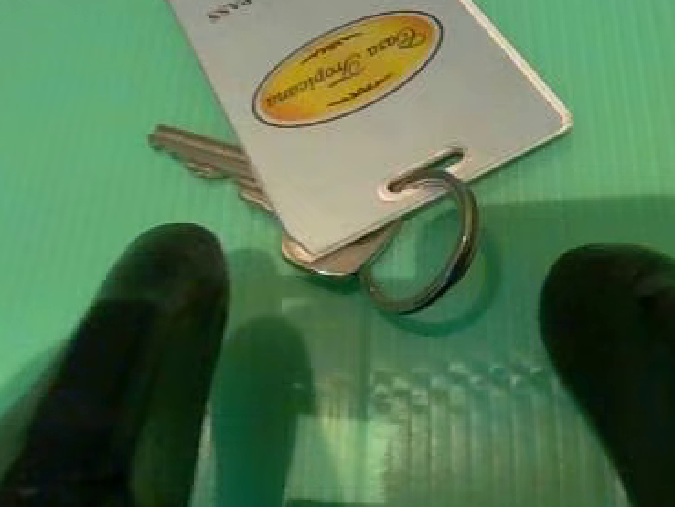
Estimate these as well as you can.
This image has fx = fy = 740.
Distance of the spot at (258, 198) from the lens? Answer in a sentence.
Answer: In this image, the depth of the spot at (258, 198) is roughly 0.130 metres.
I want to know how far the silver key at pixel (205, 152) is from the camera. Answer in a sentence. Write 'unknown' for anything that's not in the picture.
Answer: The camera is separated from the silver key at pixel (205, 152) by 0.136 metres.
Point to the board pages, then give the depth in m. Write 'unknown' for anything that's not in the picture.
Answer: unknown
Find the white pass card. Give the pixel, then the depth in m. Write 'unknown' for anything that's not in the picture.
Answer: (359, 59), 0.136 metres
